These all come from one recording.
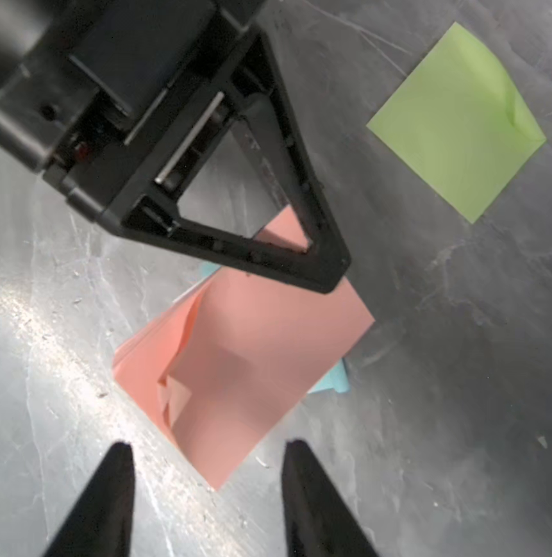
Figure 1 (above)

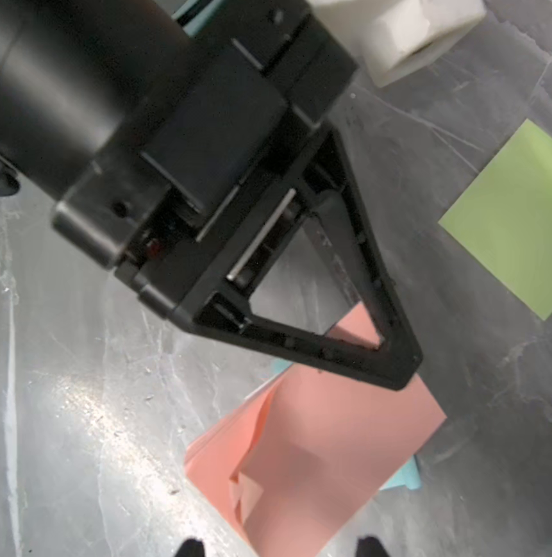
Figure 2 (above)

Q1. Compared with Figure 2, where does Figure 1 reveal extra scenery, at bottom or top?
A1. Bottom

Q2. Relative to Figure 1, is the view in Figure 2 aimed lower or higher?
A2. Higher

